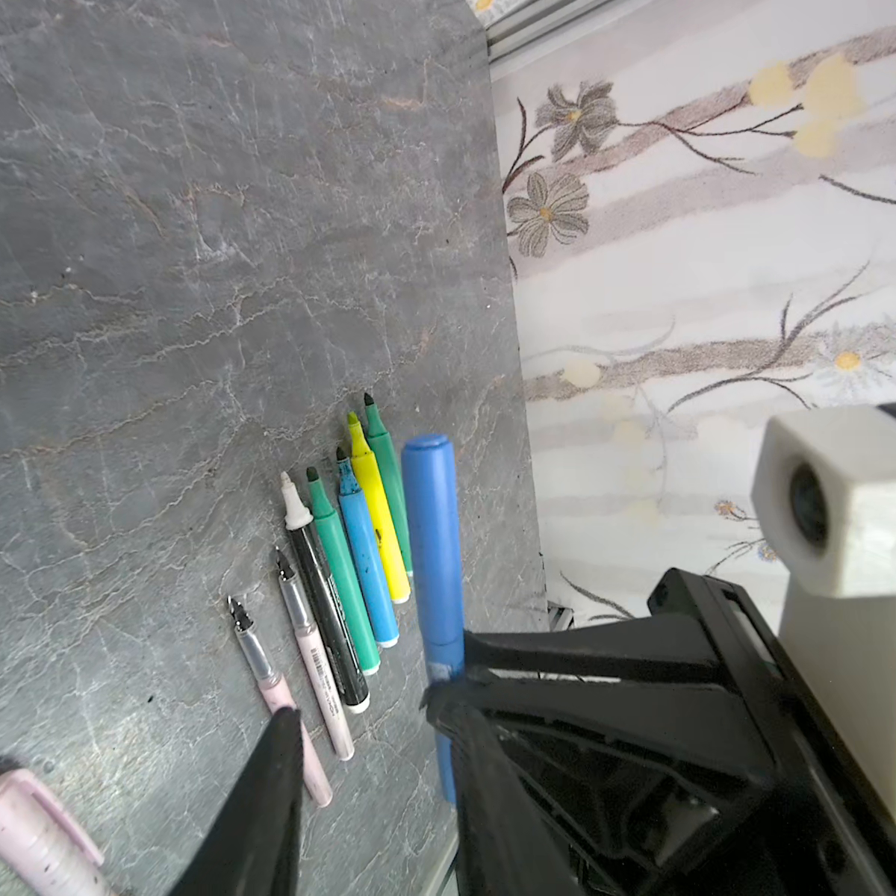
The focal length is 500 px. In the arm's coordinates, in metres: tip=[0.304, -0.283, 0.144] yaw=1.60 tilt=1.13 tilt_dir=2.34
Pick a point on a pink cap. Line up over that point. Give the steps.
Pink cap: pixel (19, 816)
Going straight down, the gripper lands at: (36, 656)
Offset right in the image ≈ -0.004 m
Offset up in the image ≈ -0.040 m
Image right, in the arm's axes = (cos(yaw), sin(yaw)) = (cos(1.60), sin(1.60)) = (-0.029, 1.000)
Image up, in the arm's axes = (-sin(yaw), cos(yaw)) = (-1.000, -0.029)
Move = offset right × image right + offset up × image up = -0.004 × (-0.029, 1.000) + (-0.040) × (-1.000, -0.029) = (0.040, -0.003) m
Target = tip + move = (0.304, -0.283) + (0.040, -0.003) = (0.344, -0.286) m
Length of the move = √(0.040² + (-0.003)²) = 0.040 m
Lined up before moving (within 0.02 m)? 0.040 ≥ 0.02, so no
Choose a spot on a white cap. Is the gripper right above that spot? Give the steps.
White cap: pixel (298, 514)
Going straight down, the gripper lands at: (36, 656)
Offset right in the image ≈ 0.107 m
Offset up in the image ≈ 0.047 m
Image right, in the arm's axes = (cos(yaw), sin(yaw)) = (cos(1.60), sin(1.60)) = (-0.029, 1.000)
Image up, in the arm's axes = (-sin(yaw), cos(yaw)) = (-1.000, -0.029)
Move = offset right × image right + offset up × image up = 0.107 × (-0.029, 1.000) + 0.047 × (-1.000, -0.029) = (-0.050, 0.106) m
Target = tip + move = (0.304, -0.283) + (-0.050, 0.106) = (0.254, -0.177) m
Length of the move = √((-0.050)² + 0.106²) = 0.117 m
Lined up (within 0.02 m)? 0.117 ≥ 0.02, so no
